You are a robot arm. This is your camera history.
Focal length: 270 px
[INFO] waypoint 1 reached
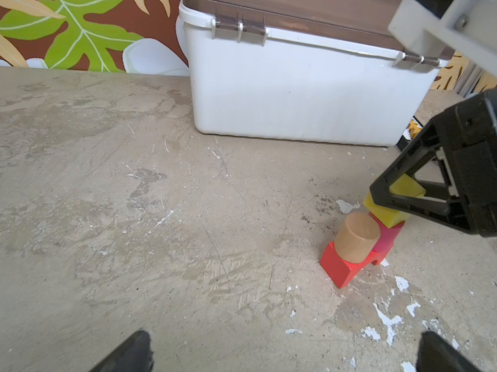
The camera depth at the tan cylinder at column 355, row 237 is 19.8 centimeters.
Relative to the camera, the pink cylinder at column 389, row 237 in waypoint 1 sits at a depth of 21.4 centimeters.
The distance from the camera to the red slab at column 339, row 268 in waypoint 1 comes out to 22.3 centimeters.
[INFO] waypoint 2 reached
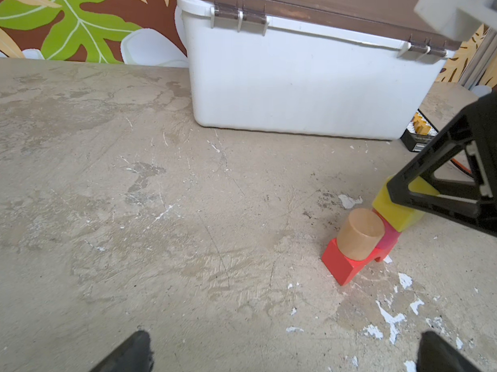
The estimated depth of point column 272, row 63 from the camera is 30.4 centimeters.
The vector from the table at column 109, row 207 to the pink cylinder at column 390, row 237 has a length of 24.7 centimeters.
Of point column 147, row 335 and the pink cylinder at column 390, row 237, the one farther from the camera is the pink cylinder at column 390, row 237.
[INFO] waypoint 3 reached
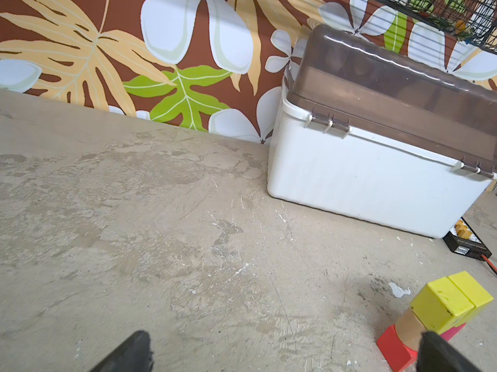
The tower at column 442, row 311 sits 19.0 centimeters from the camera.
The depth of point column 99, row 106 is 54.0 centimeters.
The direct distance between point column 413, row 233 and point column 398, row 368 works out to 25.3 centimeters.
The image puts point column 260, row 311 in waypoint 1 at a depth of 21.2 centimeters.
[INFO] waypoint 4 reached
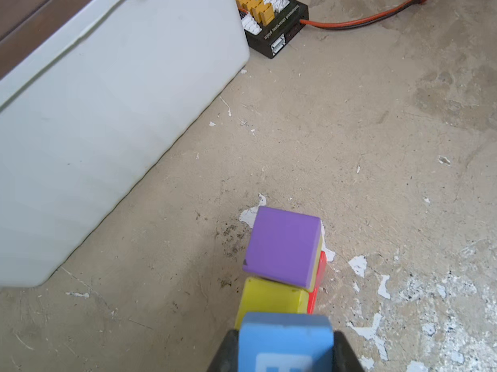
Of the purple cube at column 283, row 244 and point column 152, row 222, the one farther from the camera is point column 152, row 222.
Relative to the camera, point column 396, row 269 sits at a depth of 19.1 centimeters.
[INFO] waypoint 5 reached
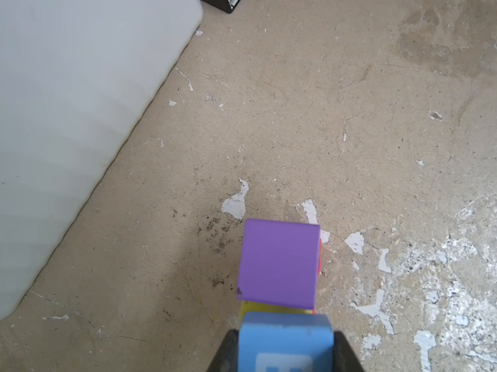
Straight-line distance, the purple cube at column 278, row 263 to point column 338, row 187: 12.2 centimeters.
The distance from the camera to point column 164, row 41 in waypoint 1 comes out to 49.6 centimeters.
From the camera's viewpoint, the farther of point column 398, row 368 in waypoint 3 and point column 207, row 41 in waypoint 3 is point column 207, row 41 in waypoint 3.
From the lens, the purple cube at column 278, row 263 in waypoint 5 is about 10.0 centimeters away.
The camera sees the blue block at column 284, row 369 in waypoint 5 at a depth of 8.0 centimeters.
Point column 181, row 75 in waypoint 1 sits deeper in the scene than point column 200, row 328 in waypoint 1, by 33.7 centimeters.
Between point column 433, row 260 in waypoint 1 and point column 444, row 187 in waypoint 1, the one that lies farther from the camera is point column 433, row 260 in waypoint 1.
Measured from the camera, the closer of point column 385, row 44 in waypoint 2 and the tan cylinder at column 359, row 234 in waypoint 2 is the tan cylinder at column 359, row 234 in waypoint 2.
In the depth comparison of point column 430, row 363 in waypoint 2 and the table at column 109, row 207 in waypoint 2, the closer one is point column 430, row 363 in waypoint 2.
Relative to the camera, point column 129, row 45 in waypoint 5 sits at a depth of 21.7 centimeters.
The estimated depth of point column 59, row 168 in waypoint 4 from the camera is 22.4 centimeters.
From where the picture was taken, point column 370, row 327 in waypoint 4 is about 18.3 centimeters away.
